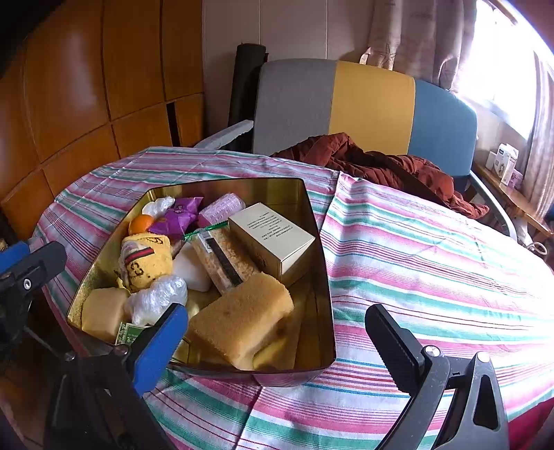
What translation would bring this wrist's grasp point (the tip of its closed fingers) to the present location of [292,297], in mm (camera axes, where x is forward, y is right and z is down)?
(101, 17, 24)

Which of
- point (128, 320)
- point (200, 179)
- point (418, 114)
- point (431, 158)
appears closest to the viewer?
point (128, 320)

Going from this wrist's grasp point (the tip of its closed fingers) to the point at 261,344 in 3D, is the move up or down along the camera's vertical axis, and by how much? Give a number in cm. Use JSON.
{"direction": "down", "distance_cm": 4.7}

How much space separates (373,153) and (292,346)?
22.56 inches

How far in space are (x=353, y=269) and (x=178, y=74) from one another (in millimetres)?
1355

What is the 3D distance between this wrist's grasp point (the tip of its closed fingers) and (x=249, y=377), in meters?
0.07

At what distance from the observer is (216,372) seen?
127mm

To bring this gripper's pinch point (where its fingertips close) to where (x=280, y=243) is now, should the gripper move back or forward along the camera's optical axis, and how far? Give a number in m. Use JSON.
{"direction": "forward", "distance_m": 0.084}

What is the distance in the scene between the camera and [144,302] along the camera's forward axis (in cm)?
17.2

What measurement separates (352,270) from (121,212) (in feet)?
1.48

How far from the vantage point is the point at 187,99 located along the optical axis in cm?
100.8

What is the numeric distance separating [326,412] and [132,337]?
0.613 feet

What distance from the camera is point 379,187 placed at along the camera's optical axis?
425 mm

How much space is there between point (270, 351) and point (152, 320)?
0.12 metres

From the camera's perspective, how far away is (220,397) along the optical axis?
0.484ft

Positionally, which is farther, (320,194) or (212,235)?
(320,194)

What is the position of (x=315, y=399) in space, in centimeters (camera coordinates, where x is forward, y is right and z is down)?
(14.9, 3.6, 13.9)

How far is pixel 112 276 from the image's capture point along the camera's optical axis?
0.23m

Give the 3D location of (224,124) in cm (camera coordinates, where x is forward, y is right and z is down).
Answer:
(125.6, -35.1, -80.4)

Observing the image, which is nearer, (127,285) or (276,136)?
(127,285)

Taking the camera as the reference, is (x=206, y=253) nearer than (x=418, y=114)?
Yes

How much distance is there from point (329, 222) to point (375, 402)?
0.26 m

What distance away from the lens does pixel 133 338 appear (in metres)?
0.15

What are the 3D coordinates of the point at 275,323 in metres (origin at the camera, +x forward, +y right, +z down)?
(0.165, 0.000, 0.065)

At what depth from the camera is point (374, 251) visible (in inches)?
11.01

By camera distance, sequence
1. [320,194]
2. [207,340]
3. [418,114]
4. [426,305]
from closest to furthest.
[207,340] → [426,305] → [320,194] → [418,114]

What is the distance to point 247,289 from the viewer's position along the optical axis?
170 millimetres
